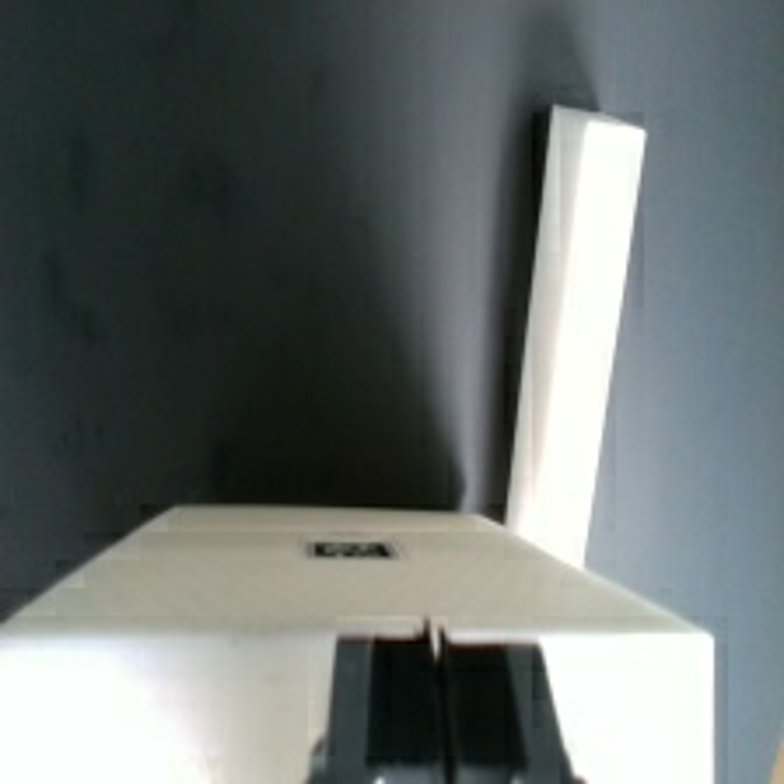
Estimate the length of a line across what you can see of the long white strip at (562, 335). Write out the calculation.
Real size ≈ 3.1 cm
Edge pixels: (530, 332), (613, 342)
Size in pixels = sqrt((613 - 530)^2 + (342 - 332)^2) = 84 px
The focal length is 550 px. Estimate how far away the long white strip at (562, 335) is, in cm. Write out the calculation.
Depth = focal length * real size / size in pixels = 550 * 3.1 / 84 = 20.3 cm
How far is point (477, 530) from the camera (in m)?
0.208
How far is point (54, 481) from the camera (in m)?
0.212
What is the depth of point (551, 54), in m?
0.205
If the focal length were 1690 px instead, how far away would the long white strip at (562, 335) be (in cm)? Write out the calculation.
Depth = focal length * real size / size in pixels = 1690 * 3.1 / 84 = 62.4 cm
